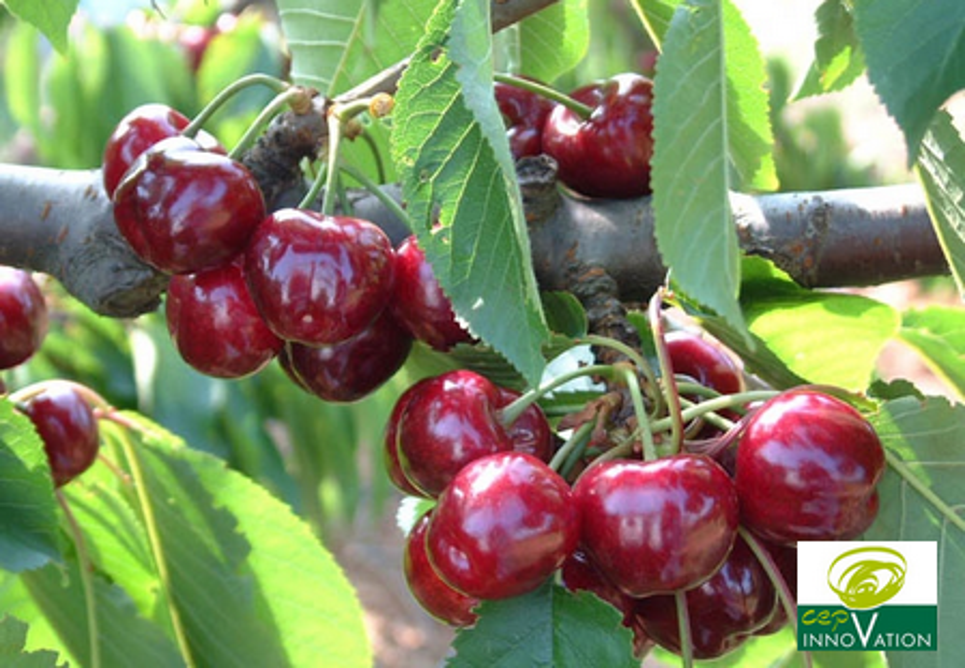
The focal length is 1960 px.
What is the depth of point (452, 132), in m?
0.341
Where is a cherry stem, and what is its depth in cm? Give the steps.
Pixel: (667, 370)
Endpoints: (654, 293), (680, 449)
Span in the image = sqrt((680 - 654)^2 + (449 - 293)^2) = 158 px
Physical span: about 3.0 cm
Depth = focal length * physical span / span in the image = 1960 * 3.0 / 158 = 37.2 cm
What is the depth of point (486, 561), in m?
0.332
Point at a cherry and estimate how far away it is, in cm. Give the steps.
Pixel: (656, 520)
Endpoints: (583, 520), (736, 523)
Span in the image = sqrt((736 - 583)^2 + (523 - 520)^2) = 153 px
Physical span: about 2.6 cm
Depth = focal length * physical span / span in the image = 1960 * 2.6 / 153 = 33.3 cm
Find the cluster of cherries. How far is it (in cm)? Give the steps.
Pixel: (630, 503)
Endpoints: (394, 482), (875, 507)
Span in the image = sqrt((875 - 394)^2 + (507 - 482)^2) = 482 px
Physical span: about 8.3 cm
Depth = focal length * physical span / span in the image = 1960 * 8.3 / 482 = 33.8 cm
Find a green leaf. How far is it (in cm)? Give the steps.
Pixel: (815, 342)
Endpoints: (706, 318), (880, 349)
Span in the image = sqrt((880 - 706)^2 + (349 - 318)^2) = 177 px
Physical span: about 3.5 cm
Depth = focal length * physical span / span in the image = 1960 * 3.5 / 177 = 38.8 cm
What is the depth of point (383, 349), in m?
0.387
